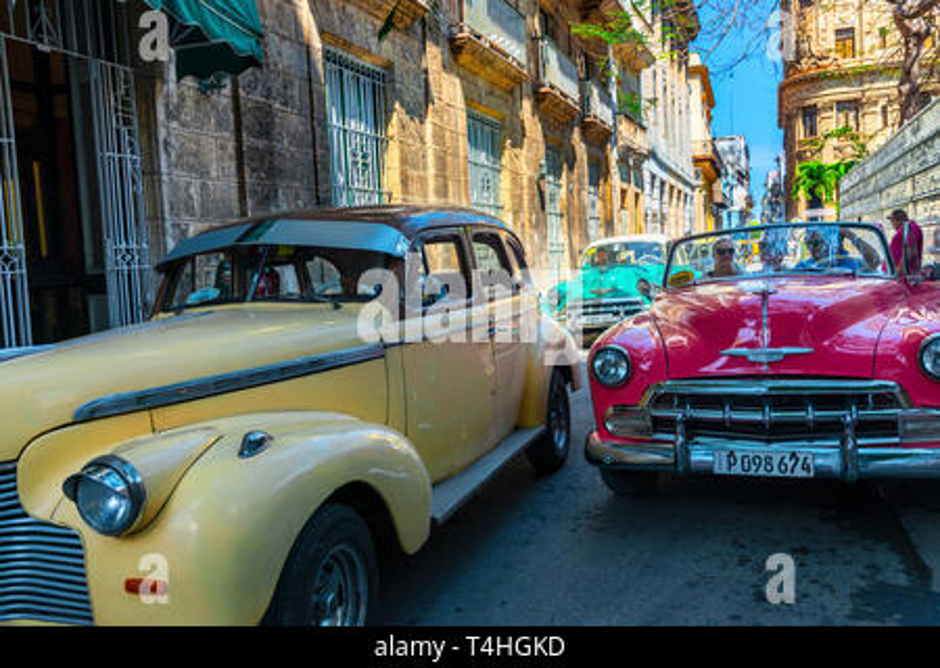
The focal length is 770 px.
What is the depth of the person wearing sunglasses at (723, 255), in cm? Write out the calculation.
Edge pixels: (723, 238), (723, 277)
Real size: about 25.9 cm
Size in the image = 277 - 238 = 39 px
Depth = focal length * real size / size in the image = 770 * 25.9 / 39 = 511.4 cm
